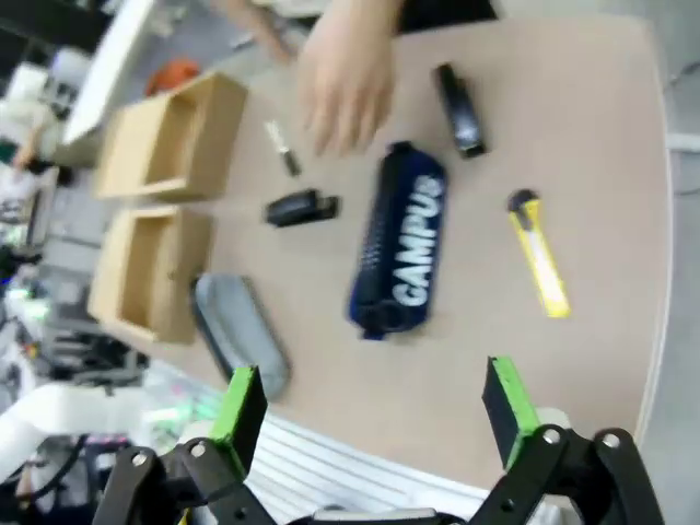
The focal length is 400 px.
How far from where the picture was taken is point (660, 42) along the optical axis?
2.932ft

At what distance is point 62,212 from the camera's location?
3.81 m

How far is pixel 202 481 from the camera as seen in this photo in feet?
0.27

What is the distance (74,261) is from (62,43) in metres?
2.84

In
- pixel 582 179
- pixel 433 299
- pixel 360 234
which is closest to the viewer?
pixel 582 179

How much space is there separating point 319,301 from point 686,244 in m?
1.06

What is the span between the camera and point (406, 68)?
538 millimetres

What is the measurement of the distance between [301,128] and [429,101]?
9.04 inches

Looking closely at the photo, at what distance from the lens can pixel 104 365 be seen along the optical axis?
224.4 centimetres

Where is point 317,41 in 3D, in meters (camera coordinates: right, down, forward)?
(-0.031, -0.219, 0.338)

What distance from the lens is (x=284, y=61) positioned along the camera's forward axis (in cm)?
72.3

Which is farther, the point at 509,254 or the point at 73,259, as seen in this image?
the point at 73,259

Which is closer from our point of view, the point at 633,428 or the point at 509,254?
the point at 633,428

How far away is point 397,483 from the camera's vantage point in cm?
58.2

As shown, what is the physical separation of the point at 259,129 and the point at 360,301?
0.44 m

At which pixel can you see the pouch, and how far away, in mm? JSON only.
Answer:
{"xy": [399, 247], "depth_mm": 429}

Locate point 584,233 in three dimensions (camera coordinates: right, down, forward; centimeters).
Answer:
(24.9, -3.9, 37.4)

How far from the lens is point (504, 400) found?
11.4 cm
